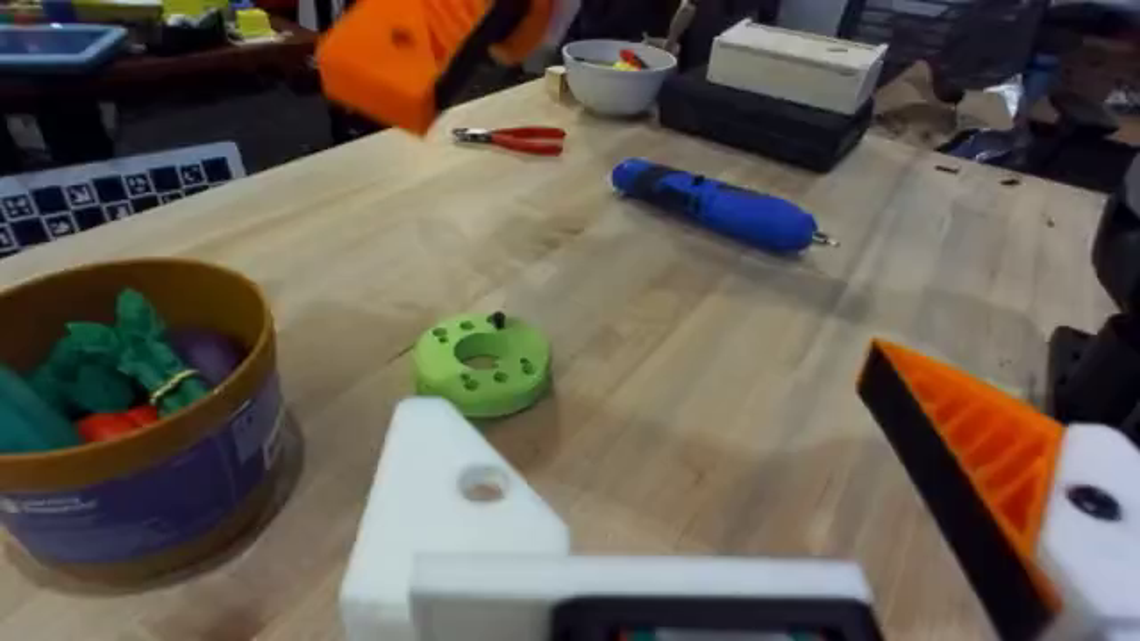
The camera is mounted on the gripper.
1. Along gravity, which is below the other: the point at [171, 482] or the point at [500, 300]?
The point at [500, 300]
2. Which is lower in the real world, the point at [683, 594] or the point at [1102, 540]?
The point at [1102, 540]
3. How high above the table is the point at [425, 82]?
About 8.7 inches
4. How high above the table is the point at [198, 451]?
About 3.0 inches
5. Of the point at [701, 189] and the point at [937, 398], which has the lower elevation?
The point at [701, 189]
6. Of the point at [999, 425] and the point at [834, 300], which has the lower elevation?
The point at [834, 300]
